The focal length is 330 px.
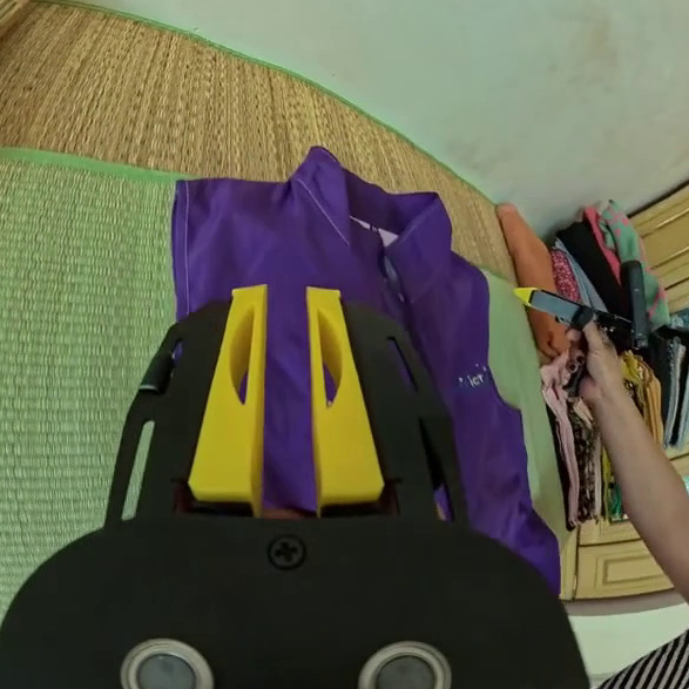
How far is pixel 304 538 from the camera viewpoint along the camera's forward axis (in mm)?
54

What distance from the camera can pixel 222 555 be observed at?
4.9cm

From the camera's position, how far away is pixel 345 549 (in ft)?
0.174

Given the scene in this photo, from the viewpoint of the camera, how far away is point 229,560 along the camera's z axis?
0.158ft

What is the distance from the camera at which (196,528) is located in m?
0.051

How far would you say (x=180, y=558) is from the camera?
0.152 ft
